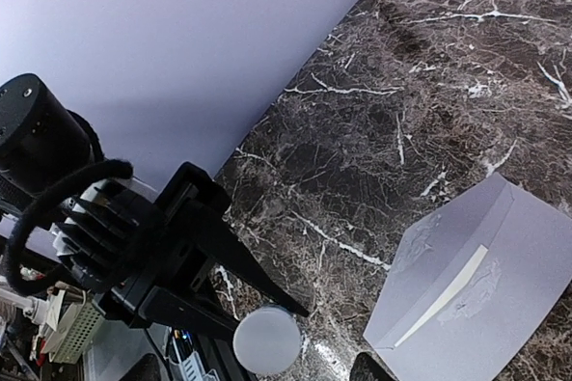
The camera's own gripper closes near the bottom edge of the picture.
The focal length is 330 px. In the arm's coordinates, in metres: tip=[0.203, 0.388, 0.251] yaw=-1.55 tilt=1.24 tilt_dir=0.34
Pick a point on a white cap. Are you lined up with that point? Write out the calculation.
White cap: at (266, 338)
Going straight down, the gripper lands at: (276, 374)
Offset right in the picture ≈ -0.001 m
Offset up in the picture ≈ 0.012 m
Picture right, in the arm's axes = (cos(yaw), sin(yaw)) = (cos(-1.55), sin(-1.55)) = (0.021, -1.000)
Picture up, in the arm's axes = (-sin(yaw), cos(yaw)) = (1.000, 0.021)
Move = offset right × picture right + offset up × picture up = -0.001 × (0.021, -1.000) + 0.012 × (1.000, 0.021) = (0.012, 0.001) m
New position = tip + move = (0.203, 0.388) + (0.012, 0.001) = (0.215, 0.389) m
Length of the move = √(0.012² + 0.001²) = 0.012 m
Lined up (within 0.02 m)? 0.012 < 0.02, so yes
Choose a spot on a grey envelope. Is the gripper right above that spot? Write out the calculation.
Grey envelope: at (480, 270)
Going straight down, the gripper lands at: (276, 374)
Offset right in the picture ≈ 0.066 m
Offset up in the picture ≈ 0.092 m
Picture right, in the arm's axes = (cos(yaw), sin(yaw)) = (cos(-1.55), sin(-1.55)) = (0.021, -1.000)
Picture up, in the arm's axes = (-sin(yaw), cos(yaw)) = (1.000, 0.021)
Move = offset right × picture right + offset up × picture up = 0.066 × (0.021, -1.000) + 0.092 × (1.000, 0.021) = (0.093, -0.064) m
New position = tip + move = (0.203, 0.388) + (0.093, -0.064) = (0.296, 0.324) m
Length of the move = √(0.093² + (-0.064)²) = 0.113 m
Lined up (within 0.02 m)? 0.113 ≥ 0.02, so no
